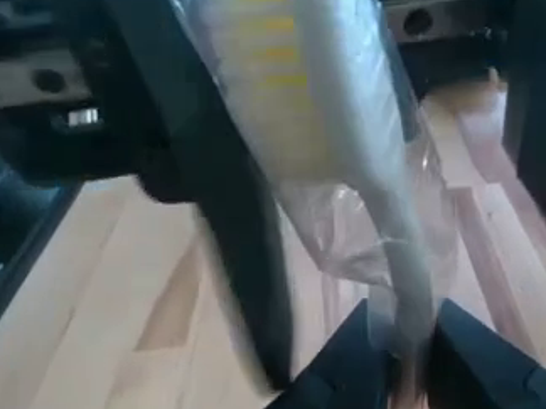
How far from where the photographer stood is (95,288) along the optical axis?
39.6 centimetres

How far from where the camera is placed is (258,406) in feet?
0.934

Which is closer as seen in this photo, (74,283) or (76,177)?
(76,177)

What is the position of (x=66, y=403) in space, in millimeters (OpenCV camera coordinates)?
(-111, 109, 315)

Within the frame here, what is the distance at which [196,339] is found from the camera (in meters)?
0.335

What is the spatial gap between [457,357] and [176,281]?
1.063ft

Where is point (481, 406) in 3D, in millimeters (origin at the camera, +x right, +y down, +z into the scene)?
(26, 25, 64)

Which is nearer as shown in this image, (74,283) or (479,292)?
(479,292)

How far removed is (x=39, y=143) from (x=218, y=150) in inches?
2.93

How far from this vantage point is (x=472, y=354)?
0.074 meters

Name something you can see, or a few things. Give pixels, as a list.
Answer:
- clear wrapper [299,108]

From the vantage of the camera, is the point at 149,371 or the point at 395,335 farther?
the point at 149,371

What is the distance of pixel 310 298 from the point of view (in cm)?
34.4

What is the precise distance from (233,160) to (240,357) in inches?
9.82

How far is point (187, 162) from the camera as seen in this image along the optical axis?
0.272 ft

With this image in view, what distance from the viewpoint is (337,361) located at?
74mm

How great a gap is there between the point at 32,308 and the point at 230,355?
15.4cm

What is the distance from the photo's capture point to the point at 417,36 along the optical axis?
0.396 ft
